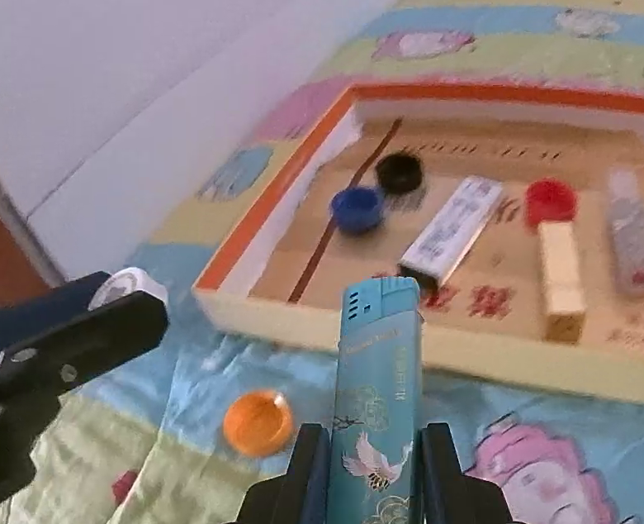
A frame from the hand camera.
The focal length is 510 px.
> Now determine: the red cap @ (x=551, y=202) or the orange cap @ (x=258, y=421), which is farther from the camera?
The red cap.
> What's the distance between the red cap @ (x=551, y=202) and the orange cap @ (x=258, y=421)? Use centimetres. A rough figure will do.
About 19 centimetres, straight-line.
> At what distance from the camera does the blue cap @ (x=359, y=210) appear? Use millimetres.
Roughly 306 millimetres.
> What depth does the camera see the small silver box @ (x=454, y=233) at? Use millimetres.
262 millimetres from the camera.
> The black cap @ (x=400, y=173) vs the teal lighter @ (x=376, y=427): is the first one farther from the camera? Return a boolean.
True
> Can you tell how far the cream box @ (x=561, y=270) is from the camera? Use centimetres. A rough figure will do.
It's about 22 centimetres away.
